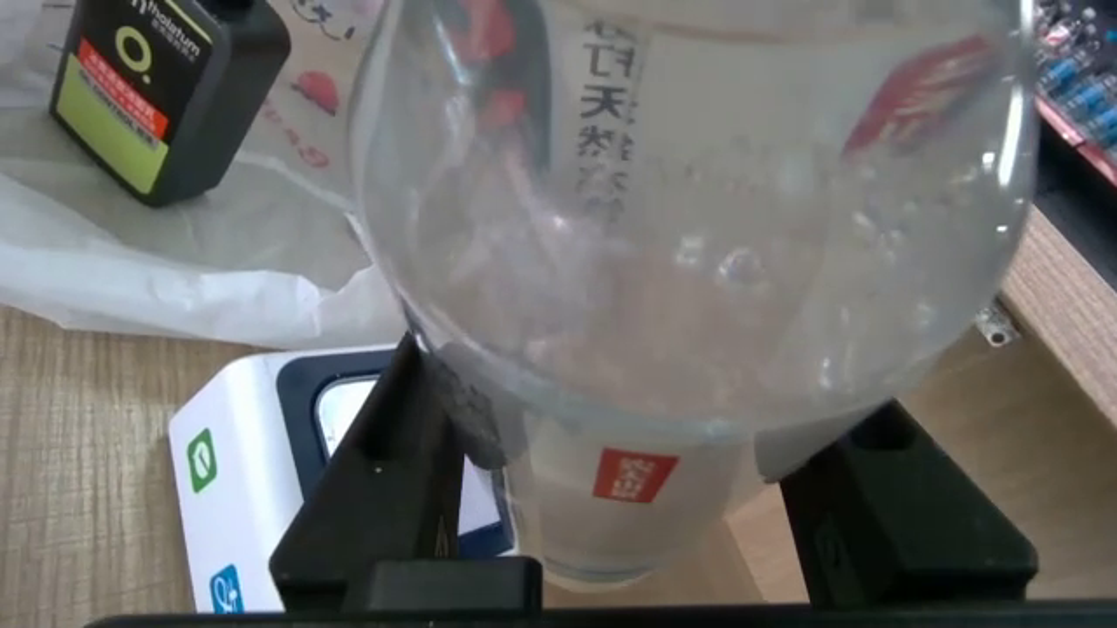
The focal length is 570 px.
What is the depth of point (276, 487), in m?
0.16
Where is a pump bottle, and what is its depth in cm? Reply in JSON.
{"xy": [166, 88], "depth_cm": 21.8}
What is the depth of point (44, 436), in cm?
17.7
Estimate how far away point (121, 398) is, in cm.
19.7
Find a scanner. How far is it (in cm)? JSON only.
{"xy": [301, 405], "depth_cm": 18.1}
